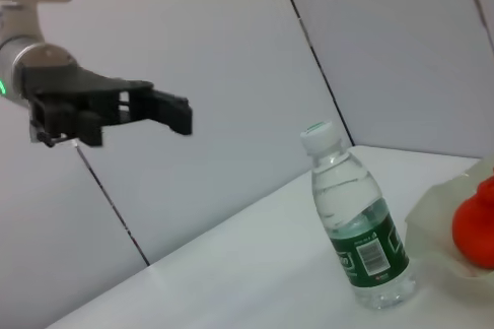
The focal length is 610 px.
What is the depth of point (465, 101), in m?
0.744
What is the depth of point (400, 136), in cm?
92.0
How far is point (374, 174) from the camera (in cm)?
89.1
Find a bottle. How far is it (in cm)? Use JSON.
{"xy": [359, 234], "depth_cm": 53.4}
